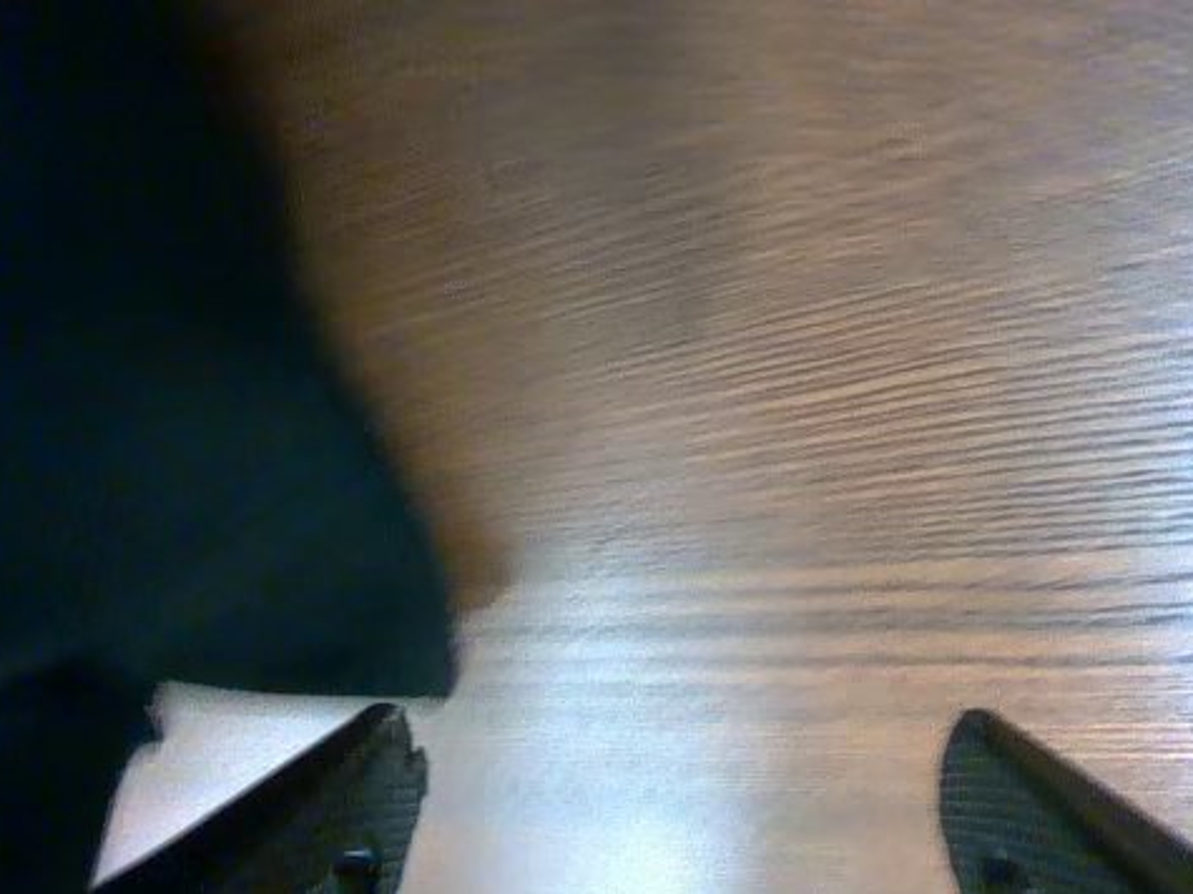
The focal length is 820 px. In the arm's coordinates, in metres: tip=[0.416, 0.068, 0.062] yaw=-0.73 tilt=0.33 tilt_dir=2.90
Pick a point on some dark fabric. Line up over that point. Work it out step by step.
Dark fabric: at (151, 528)
Going straight down, the gripper lands at: (787, 446)
Offset right in the picture ~ -0.125 m
Offset up in the picture ~ -0.025 m
Picture right, in the arm's axes = (cos(yaw), sin(yaw)) = (cos(-0.73), sin(-0.73)) = (0.745, -0.667)
Picture up, in the arm's axes = (-sin(yaw), cos(yaw)) = (0.667, 0.745)
Move = offset right * picture right + offset up * picture up = -0.125 * (0.745, -0.667) + (-0.025) * (0.667, 0.745) = (-0.110, 0.065) m
Goal = tip + move = (0.416, 0.068) + (-0.110, 0.065) = (0.306, 0.133) m
Distance to move = sqrt((-0.110)**2 + 0.065**2) = 0.128 m
Lined up to begin with (within 0.02 m)? 0.128 >= 0.02, so no
